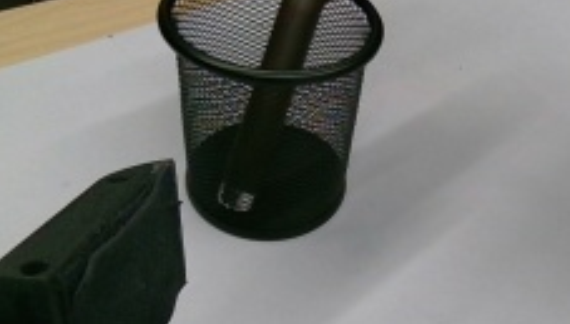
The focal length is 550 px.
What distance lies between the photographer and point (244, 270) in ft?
0.836

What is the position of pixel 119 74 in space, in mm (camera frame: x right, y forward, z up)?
(-100, 357, 54)

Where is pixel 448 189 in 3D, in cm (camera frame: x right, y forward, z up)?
(9.2, 29.8, -1.5)

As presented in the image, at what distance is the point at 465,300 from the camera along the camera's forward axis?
0.246 metres

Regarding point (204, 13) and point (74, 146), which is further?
point (74, 146)

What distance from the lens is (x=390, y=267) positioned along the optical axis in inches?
10.19

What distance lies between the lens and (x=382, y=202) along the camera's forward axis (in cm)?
28.9

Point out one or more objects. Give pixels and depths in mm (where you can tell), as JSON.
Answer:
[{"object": "dark comb", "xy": [292, 28], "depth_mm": 245}, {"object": "black mesh cup", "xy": [267, 126]}]

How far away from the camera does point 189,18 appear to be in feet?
0.822

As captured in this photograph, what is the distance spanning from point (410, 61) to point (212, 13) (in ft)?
0.580

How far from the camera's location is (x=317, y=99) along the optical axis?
212mm

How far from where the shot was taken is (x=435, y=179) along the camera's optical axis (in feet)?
0.997

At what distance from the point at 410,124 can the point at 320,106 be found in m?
0.139

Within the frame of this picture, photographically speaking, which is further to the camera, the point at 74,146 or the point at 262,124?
the point at 74,146

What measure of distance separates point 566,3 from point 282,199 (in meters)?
0.379

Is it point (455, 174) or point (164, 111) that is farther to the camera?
point (164, 111)

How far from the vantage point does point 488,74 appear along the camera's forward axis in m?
0.384

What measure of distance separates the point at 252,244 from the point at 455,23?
0.273 meters
